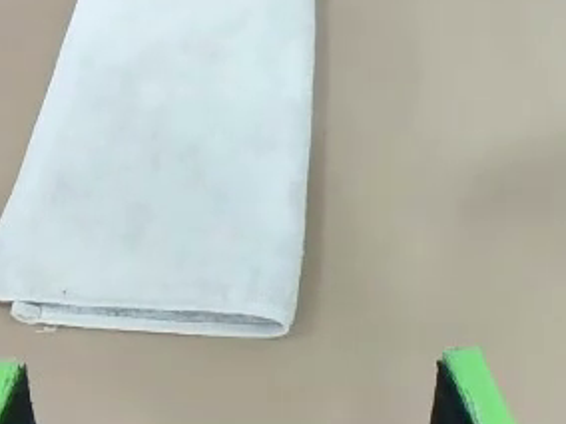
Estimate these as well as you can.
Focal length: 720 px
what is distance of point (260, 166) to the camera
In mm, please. 425mm from the camera.
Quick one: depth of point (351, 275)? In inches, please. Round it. Roughly 15in from the viewpoint.
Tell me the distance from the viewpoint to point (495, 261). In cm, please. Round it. Approximately 39cm.
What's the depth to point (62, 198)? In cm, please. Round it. It's roughly 41cm from the lens.
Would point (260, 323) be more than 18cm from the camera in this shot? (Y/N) Y
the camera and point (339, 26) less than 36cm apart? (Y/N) N
